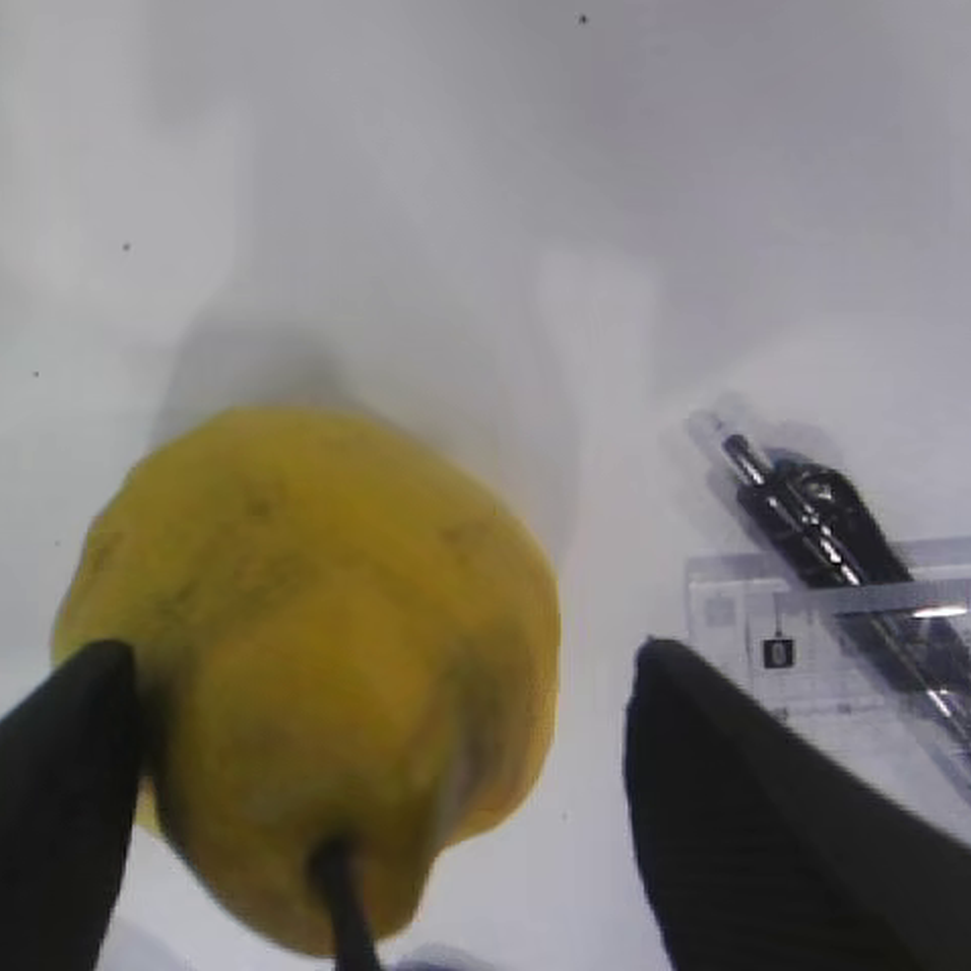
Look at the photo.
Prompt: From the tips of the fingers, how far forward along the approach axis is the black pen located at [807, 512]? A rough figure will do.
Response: 5 cm

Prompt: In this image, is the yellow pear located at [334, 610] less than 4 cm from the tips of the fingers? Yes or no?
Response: yes

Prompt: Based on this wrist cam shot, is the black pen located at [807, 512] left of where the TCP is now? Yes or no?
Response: no

